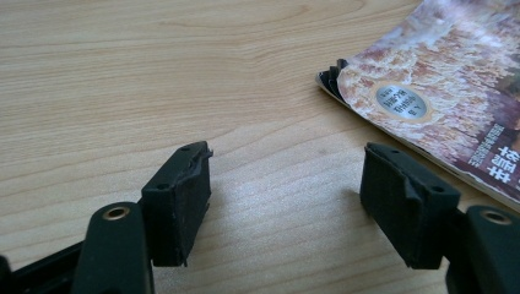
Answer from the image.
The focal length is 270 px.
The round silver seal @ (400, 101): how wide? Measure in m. 0.024
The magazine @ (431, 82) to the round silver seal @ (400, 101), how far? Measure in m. 0.024
